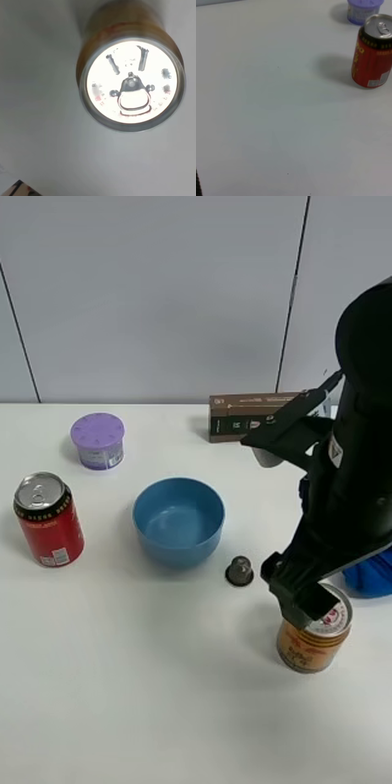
How do I reposition the tool tip sideways and up or down so it's aimed at the can at (130, 86) (centimetres)?
1.2 centimeters right, 0.1 centimeters up
How far forward until the jaws are level with the can at (130, 86) (centimetres)?
6.8 centimeters
